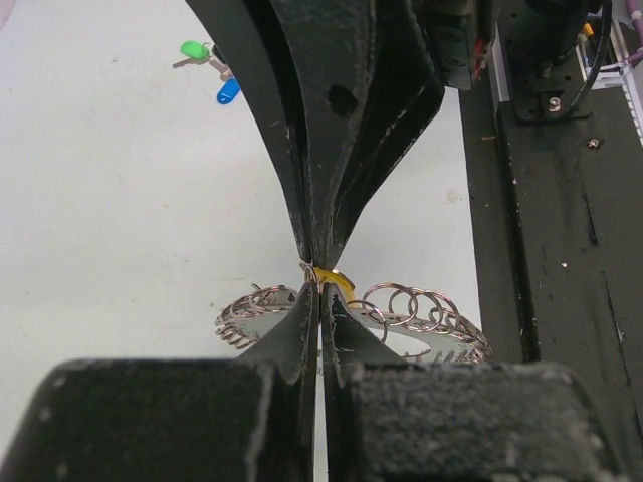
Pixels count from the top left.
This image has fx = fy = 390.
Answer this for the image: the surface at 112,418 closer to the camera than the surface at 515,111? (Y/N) Y
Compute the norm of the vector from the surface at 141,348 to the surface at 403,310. about 9.9in
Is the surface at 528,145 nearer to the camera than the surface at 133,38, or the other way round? the surface at 528,145
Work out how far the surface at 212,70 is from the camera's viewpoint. about 20.2in
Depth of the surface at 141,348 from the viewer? about 14.7in
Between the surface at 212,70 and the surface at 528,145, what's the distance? about 15.5in
